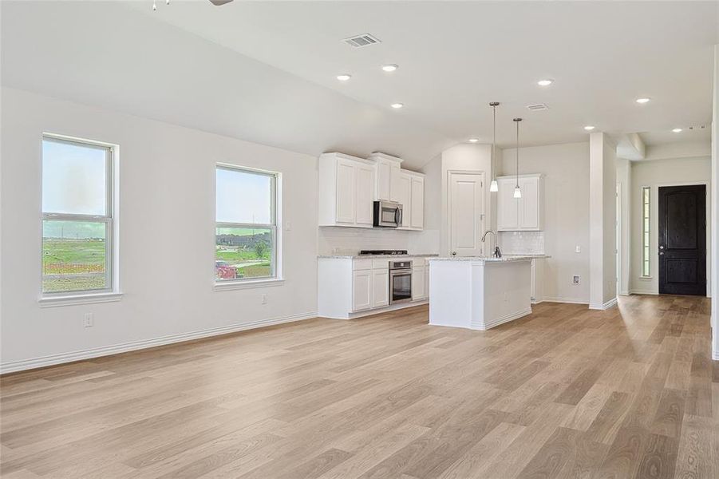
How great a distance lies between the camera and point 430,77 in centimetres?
568

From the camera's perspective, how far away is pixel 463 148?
9555 mm

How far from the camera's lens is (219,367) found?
176 inches

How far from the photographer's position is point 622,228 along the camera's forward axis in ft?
36.8

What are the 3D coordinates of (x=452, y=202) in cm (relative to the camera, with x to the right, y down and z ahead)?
(167, -66, 952)

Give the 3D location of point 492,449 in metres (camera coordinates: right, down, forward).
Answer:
(0.68, 1.07, 2.71)

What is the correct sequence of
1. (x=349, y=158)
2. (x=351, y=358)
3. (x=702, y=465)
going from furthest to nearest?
(x=349, y=158) > (x=351, y=358) > (x=702, y=465)

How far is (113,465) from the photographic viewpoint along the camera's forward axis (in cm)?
251

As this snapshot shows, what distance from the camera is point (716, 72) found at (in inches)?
185

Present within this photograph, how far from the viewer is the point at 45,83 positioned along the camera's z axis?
14.3ft

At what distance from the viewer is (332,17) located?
417 centimetres

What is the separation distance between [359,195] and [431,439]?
210 inches

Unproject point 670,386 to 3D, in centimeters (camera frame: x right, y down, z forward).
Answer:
(228, 108, 389)

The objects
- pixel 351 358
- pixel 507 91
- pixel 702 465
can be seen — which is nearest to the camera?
pixel 702 465

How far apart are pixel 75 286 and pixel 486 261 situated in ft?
14.4

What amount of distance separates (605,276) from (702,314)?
142cm

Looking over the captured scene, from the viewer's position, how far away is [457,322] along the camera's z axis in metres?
6.60

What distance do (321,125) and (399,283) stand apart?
2.89 meters

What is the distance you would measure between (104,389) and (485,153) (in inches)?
297

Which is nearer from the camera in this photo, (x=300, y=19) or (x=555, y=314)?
(x=300, y=19)

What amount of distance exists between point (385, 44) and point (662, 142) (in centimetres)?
801

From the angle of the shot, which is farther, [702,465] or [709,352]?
[709,352]

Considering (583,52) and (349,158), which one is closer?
(583,52)
